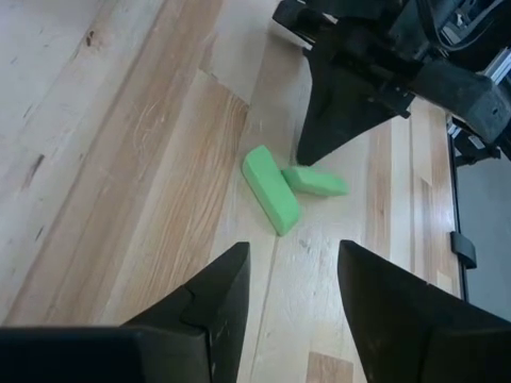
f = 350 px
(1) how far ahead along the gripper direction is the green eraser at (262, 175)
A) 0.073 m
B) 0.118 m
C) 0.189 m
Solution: B
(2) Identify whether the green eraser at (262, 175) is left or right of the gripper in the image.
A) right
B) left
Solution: B
